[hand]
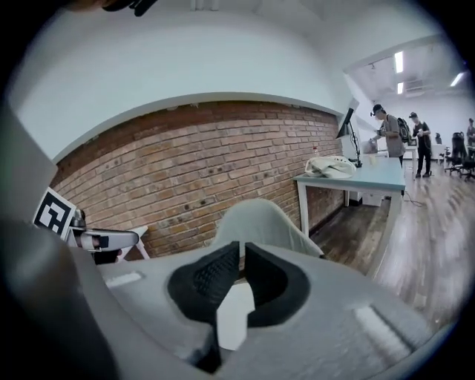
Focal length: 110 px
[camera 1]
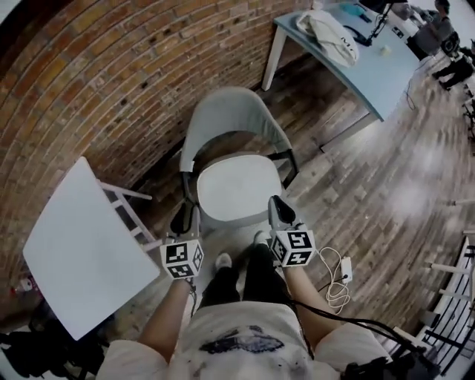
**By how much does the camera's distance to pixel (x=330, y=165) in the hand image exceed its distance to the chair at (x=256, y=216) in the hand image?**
4.9 in

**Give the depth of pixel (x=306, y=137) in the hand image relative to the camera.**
39.3 in

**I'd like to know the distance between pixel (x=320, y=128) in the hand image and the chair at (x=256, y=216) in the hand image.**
53.8 in

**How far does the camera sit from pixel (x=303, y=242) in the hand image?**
14.9 in

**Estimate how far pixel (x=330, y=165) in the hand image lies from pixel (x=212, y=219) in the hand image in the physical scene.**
35.2 in

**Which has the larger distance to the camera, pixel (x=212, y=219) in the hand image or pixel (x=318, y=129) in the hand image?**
pixel (x=318, y=129) in the hand image

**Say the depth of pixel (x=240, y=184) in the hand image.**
31.2 in

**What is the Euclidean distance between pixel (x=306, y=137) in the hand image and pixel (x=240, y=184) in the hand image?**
34.1 in

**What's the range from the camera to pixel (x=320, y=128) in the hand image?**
42.9 in

